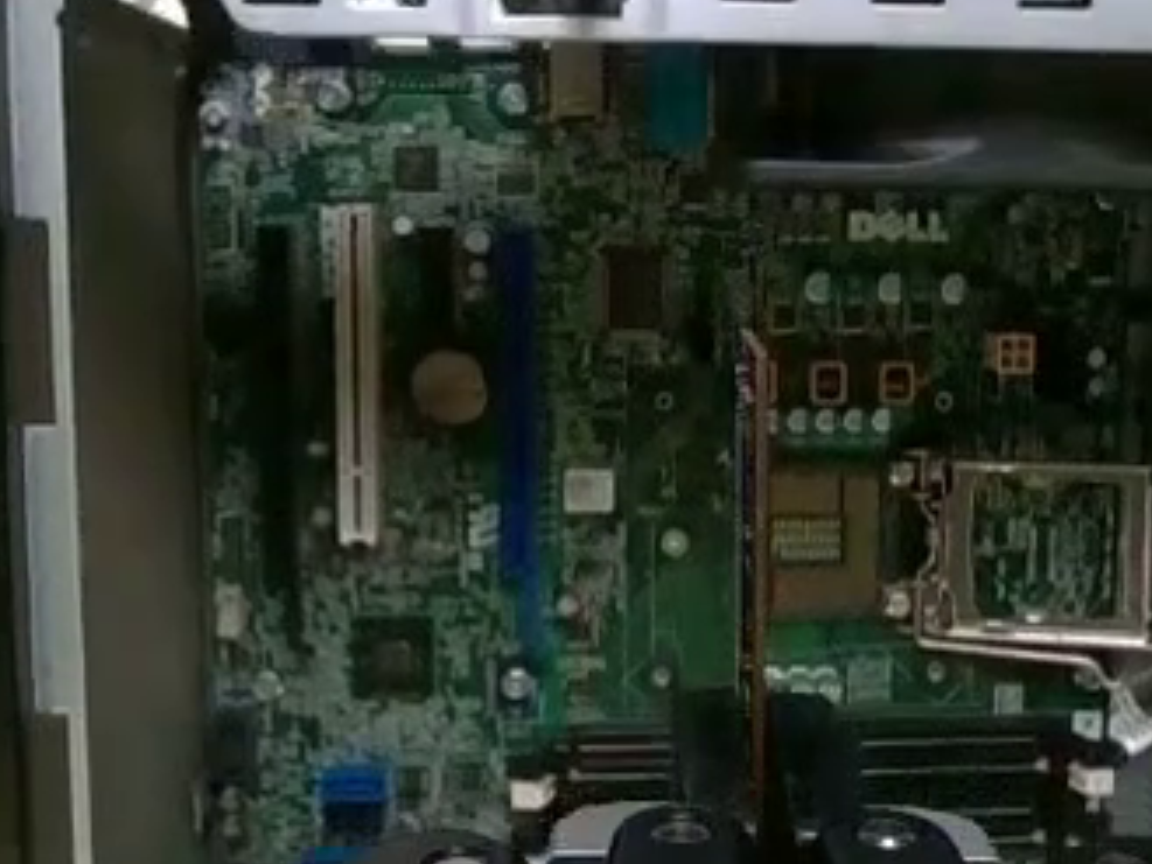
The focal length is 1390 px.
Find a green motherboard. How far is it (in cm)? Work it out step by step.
Location: (491, 271)
Endpoints: (208, 474), (1136, 456)
Size in pixels = √((1136 - 208)² + (474 - 456)²) = 928 px
True size ≈ 24.8 cm
Distance = focal length · true size / size in pixels = 1390 · 24.8 / 928 = 37.1 cm
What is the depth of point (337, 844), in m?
0.375
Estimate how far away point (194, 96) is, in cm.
35.3
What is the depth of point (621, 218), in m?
0.363
